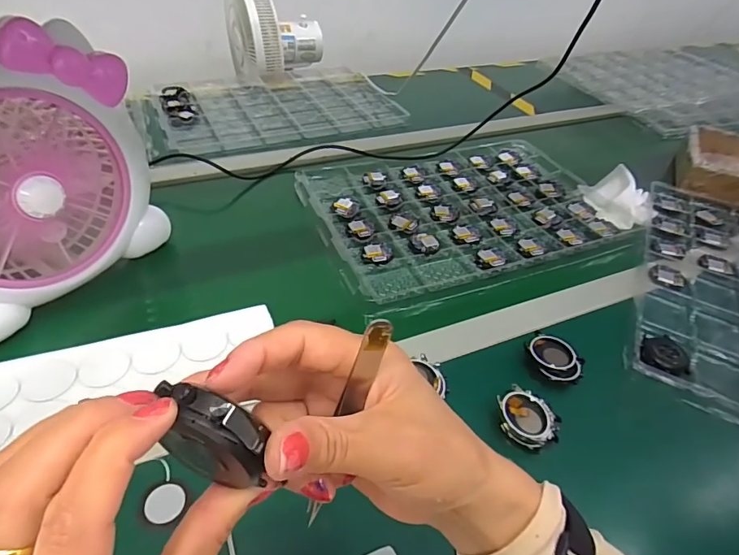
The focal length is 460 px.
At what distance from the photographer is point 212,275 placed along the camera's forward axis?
0.636 meters

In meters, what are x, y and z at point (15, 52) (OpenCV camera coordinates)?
(-0.309, -0.196, 0.402)

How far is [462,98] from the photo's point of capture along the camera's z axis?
3.278 ft

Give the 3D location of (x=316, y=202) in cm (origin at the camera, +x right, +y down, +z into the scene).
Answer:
(-7.6, -10.8, 66.4)

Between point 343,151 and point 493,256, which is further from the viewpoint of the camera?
point 343,151

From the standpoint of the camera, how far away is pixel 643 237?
64.6cm

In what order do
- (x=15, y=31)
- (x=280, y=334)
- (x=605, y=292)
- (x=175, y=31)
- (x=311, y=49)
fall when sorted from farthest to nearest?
(x=175, y=31)
(x=311, y=49)
(x=605, y=292)
(x=15, y=31)
(x=280, y=334)

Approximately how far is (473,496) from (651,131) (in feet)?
3.330

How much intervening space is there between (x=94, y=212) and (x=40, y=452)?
51.7 cm

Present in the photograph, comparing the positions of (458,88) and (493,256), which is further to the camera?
(458,88)

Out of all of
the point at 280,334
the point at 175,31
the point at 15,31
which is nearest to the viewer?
the point at 280,334

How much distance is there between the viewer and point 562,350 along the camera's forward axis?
1.539 ft

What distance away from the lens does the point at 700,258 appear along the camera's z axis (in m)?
0.624

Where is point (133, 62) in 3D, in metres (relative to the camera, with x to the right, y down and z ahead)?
(-0.898, -0.820, 1.758)

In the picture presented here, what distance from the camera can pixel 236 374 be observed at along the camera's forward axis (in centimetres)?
15.6

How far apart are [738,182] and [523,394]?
587 mm

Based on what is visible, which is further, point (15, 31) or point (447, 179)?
point (447, 179)

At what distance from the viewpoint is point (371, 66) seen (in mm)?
2033

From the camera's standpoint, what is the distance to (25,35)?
40.5 cm

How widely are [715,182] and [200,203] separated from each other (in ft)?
2.644

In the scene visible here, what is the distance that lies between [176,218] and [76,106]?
0.220 metres

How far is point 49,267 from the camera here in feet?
1.739

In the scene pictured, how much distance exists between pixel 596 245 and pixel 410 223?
0.853 ft
